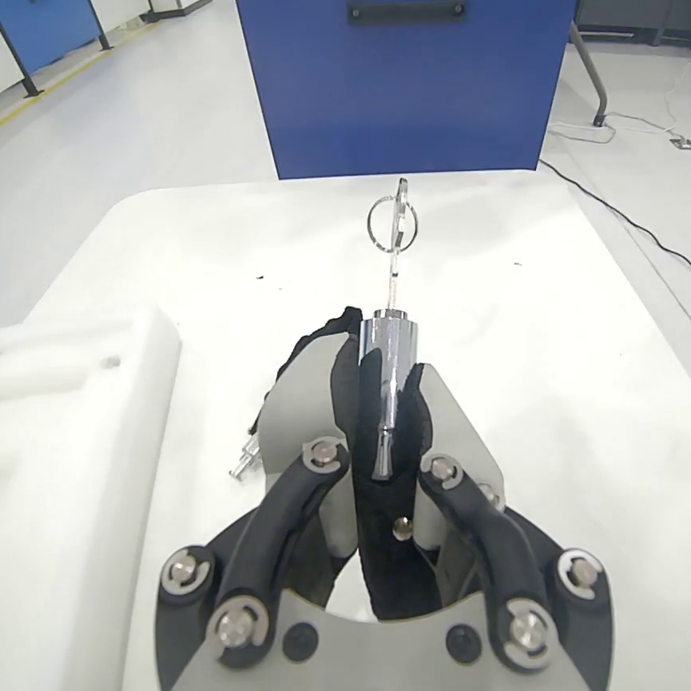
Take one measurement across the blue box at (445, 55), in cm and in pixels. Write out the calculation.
Real span ≈ 39.2 cm
Endpoints: (251, 63), (563, 51)
Span in pixels = √((563 − 251)² + (63 − 51)²) = 312 px
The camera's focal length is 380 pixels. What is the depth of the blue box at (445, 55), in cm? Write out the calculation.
Depth = focal length × real span / span in pixels = 380 × 39.2 / 312 = 47.7 cm
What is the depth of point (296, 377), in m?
0.11
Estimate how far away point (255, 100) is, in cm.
246.4
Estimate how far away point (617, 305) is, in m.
0.34
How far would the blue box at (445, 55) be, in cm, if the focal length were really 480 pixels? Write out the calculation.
Depth = focal length × real span / span in pixels = 480 × 39.2 / 312 = 60.3 cm
